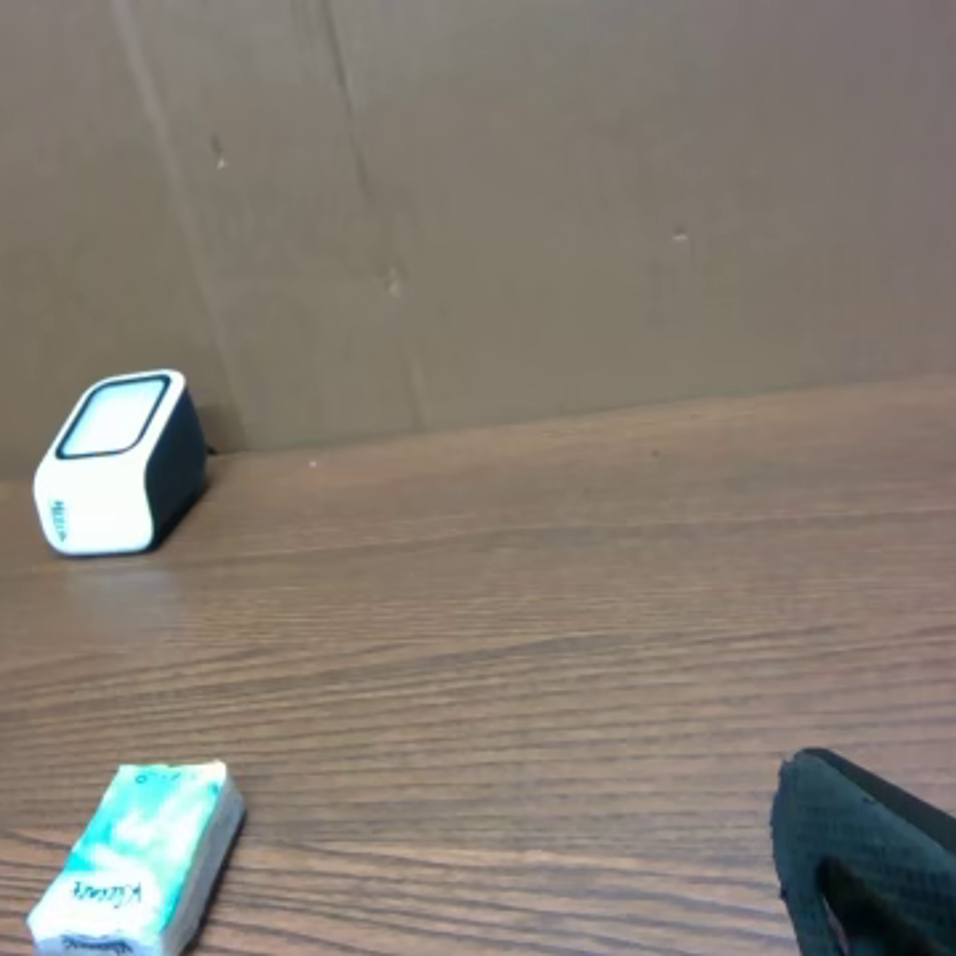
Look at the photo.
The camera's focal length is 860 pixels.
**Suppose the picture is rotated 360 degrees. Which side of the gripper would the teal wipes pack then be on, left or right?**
left

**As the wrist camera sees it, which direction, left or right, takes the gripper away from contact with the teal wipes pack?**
right

